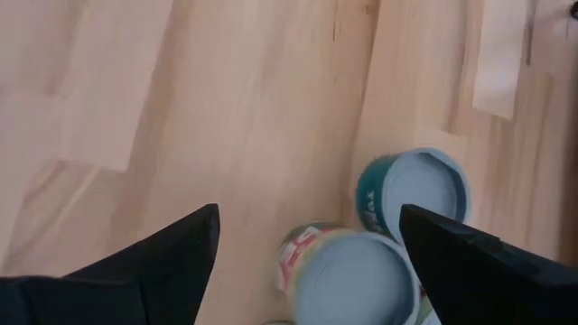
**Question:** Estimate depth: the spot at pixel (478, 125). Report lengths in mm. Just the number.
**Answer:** 231

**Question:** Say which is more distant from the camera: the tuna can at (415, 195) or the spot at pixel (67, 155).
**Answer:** tuna can at (415, 195)

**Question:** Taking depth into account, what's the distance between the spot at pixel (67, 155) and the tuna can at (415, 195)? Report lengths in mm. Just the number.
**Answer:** 205

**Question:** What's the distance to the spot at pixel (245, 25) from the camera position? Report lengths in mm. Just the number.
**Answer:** 189

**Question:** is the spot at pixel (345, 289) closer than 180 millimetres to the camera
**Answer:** yep

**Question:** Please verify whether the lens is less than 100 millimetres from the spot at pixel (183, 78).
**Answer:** nope

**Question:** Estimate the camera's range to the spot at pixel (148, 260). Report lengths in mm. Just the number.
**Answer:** 64

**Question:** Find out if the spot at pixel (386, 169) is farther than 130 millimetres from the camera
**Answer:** yep

